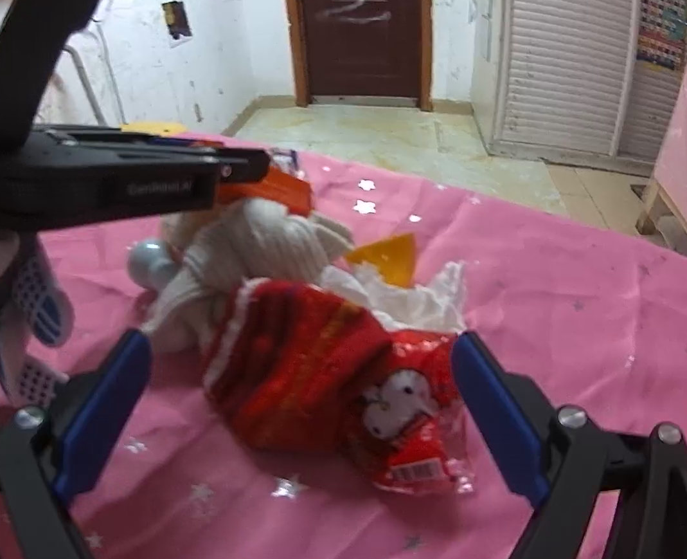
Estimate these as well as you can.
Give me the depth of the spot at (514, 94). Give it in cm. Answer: roughly 163.2 cm
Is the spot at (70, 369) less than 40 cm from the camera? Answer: yep
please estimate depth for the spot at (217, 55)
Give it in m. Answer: roughly 1.826 m
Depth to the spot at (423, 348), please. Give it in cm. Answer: roughly 14.8 cm
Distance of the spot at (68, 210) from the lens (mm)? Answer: roughly 92 mm
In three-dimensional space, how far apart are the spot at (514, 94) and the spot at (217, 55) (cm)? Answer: roughly 157.2 cm
